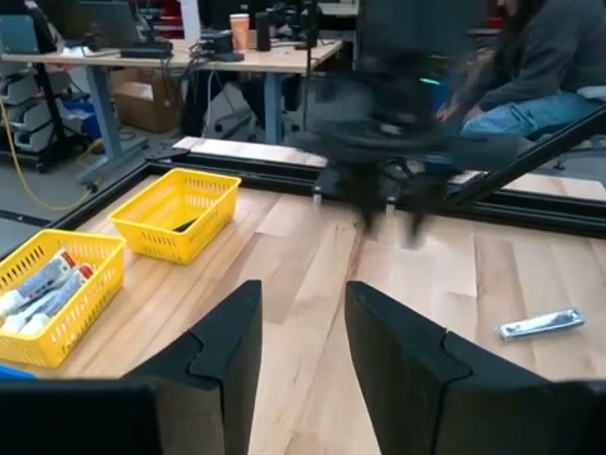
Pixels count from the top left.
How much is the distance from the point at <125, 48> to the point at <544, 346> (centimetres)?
Approx. 232.2 cm
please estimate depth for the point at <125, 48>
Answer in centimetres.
Approx. 209.9 cm
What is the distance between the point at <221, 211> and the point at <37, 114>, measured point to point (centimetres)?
Approx. 281.9 cm
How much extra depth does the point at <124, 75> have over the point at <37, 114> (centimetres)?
Approx. 73.7 cm
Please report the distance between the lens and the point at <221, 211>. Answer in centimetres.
Approx. 53.4 cm
